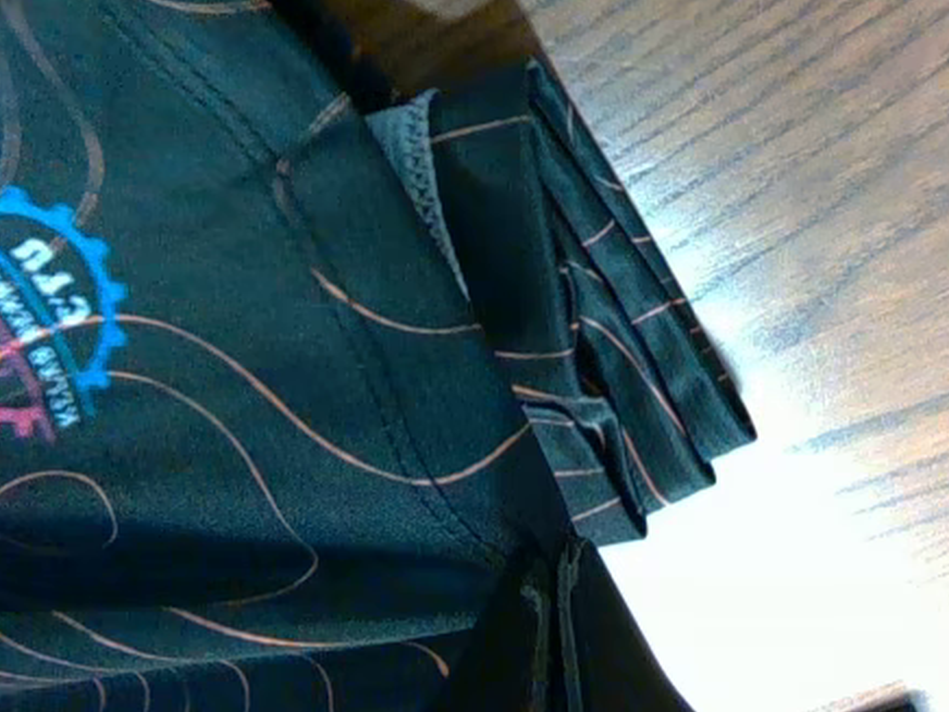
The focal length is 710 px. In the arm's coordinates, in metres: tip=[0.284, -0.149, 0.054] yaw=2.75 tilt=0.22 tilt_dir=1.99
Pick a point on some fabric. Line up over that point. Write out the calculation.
Fabric: pixel (214, 495)
Going straight down, the gripper lands at: (501, 344)
Gap right in the picture ≈ -0.068 m
Gap up in the picture ≈ -0.038 m
Picture right, in the arm's axes = (cos(yaw), sin(yaw)) = (cos(2.75), sin(2.75)) = (-0.924, 0.382)
Picture up, in the arm's axes = (-sin(yaw), cos(yaw)) = (-0.382, -0.924)
Move = gap right × picture right + gap up × picture up = -0.068 × (-0.924, 0.382) + (-0.038) × (-0.382, -0.924) = (0.077, 0.009) m
New position = tip + move = (0.284, -0.149) + (0.077, 0.009) = (0.361, -0.140) m
Distance to move = √(0.077² + 0.009²) = 0.078 m
Lined up before the move (within 0.02 m)? 0.078 ≥ 0.02, so no
